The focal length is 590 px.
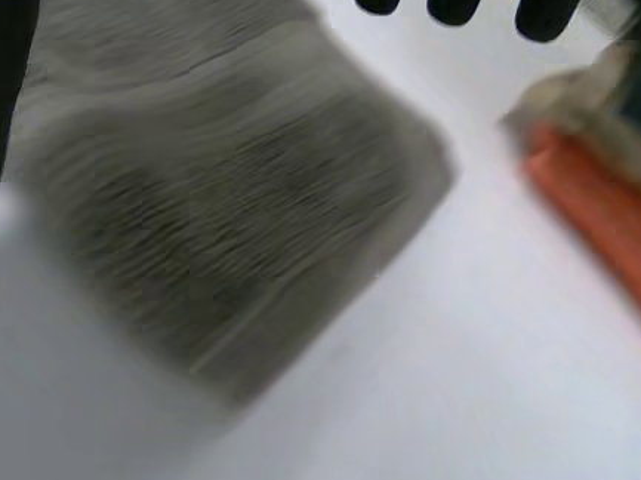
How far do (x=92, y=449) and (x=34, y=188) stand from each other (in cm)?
7.8

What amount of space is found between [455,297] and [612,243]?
118 mm

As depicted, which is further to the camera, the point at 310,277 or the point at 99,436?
the point at 310,277

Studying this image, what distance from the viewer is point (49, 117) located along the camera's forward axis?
184 millimetres

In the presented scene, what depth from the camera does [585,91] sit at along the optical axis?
0.29 metres

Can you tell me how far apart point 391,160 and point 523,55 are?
0.777 ft

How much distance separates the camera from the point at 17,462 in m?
0.13

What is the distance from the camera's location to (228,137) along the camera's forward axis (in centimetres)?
22.5

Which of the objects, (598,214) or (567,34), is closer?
(598,214)

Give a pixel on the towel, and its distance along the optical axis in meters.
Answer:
(242, 191), 0.216 meters

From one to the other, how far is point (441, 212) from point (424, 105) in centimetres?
7.5

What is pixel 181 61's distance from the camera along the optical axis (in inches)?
9.18

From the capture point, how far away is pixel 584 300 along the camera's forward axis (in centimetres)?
31.0

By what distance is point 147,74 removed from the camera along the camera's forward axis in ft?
0.72

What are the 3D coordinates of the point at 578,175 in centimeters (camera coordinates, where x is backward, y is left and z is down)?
(-31.9, -13.7, -3.5)

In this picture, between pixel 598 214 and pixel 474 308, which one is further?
pixel 598 214

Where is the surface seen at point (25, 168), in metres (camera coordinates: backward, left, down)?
(-0.170, 0.090, -0.022)

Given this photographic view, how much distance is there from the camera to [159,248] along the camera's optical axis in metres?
0.18
